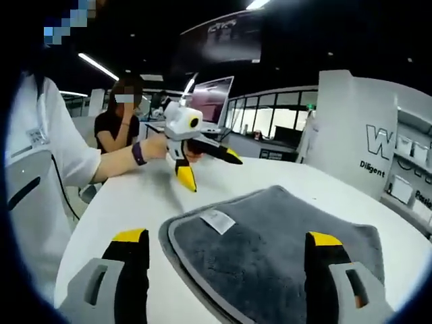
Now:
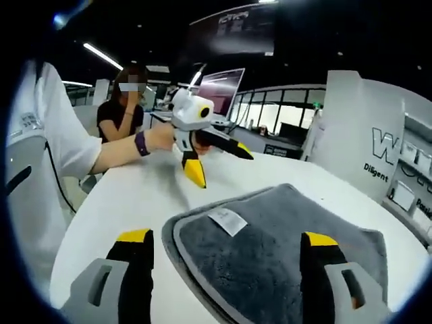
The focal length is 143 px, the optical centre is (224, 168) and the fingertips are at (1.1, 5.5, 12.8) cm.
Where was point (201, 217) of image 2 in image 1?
[194, 219]
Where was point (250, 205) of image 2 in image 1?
[240, 207]
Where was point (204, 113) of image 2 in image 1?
[193, 123]
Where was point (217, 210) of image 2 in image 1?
[207, 212]
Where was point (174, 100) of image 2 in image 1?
[166, 113]
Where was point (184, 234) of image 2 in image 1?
[178, 234]
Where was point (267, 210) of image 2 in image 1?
[257, 211]
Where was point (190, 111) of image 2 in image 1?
[181, 122]
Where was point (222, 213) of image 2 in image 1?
[212, 214]
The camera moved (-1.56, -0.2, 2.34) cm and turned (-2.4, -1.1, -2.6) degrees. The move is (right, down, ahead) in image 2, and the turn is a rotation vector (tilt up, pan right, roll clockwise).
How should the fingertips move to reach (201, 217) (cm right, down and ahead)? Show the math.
In image 1: (194, 219)
Lens distortion: small
Without the rotation = (194, 219) rotated by (2.4, 1.1, 2.6) degrees = (195, 211)
Shift in x = 195 - 201 = -6 px, too small to triangulate
Depth by eye ≈ 19.5 cm
Right of the camera ≈ -3.3 cm
Down from the camera ≈ 7.1 cm
Offset = (right, down, depth) - fingertips = (-3.3, 7.1, 19.5) - (1.1, 5.5, 12.8) = (-4.4, 1.6, 6.7) cm
If I closed now, would that point be between the fingertips? no
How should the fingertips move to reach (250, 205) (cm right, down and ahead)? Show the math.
In image 1: (240, 207)
Lens distortion: small
Without the rotation = (240, 207) rotated by (2.4, 1.1, 2.6) degrees = (241, 201)
Shift in x = 241 - 250 = -9 px, too small to triangulate
Depth by eye ≈ 25.9 cm
Right of the camera ≈ 4.9 cm
Down from the camera ≈ 7.0 cm
Offset = (right, down, depth) - fingertips = (4.9, 7.0, 25.9) - (1.1, 5.5, 12.8) = (3.8, 1.5, 13.1) cm
If I closed now, would that point be between the fingertips? no
